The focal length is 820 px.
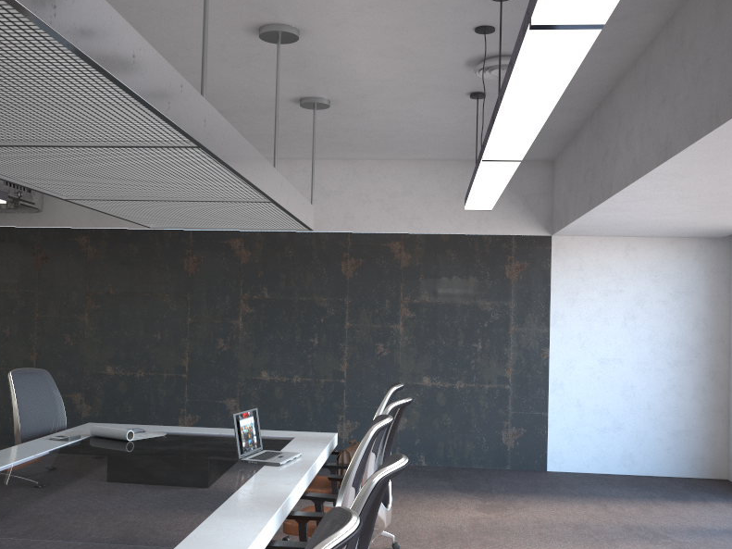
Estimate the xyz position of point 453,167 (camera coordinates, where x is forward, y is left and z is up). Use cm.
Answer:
(909, -96, 118)

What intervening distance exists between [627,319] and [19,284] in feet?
22.4

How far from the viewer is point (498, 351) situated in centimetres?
895

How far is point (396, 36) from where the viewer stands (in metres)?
5.13

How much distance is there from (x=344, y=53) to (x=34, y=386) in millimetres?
3237

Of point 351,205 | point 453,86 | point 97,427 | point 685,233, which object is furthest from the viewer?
point 351,205

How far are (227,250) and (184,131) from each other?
620 cm

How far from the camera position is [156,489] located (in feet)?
12.9

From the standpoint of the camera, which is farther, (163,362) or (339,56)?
(163,362)

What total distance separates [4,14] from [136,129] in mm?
1211

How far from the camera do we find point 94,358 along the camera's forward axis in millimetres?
9276

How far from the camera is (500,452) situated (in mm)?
8890

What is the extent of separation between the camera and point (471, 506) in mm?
7045

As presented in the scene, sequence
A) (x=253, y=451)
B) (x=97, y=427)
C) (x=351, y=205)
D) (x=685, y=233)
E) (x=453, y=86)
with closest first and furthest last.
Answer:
(x=253, y=451), (x=97, y=427), (x=453, y=86), (x=685, y=233), (x=351, y=205)

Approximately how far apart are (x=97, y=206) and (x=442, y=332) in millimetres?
4481

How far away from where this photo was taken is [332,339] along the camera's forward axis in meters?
9.09

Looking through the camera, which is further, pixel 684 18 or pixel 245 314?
pixel 245 314

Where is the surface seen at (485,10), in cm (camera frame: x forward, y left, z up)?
(467, -67, 148)

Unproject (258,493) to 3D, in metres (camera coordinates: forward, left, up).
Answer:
(3.89, 0.51, -1.05)

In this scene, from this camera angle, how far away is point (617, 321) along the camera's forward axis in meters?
8.87

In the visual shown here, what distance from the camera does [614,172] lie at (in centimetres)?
603

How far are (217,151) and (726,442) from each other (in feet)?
23.6
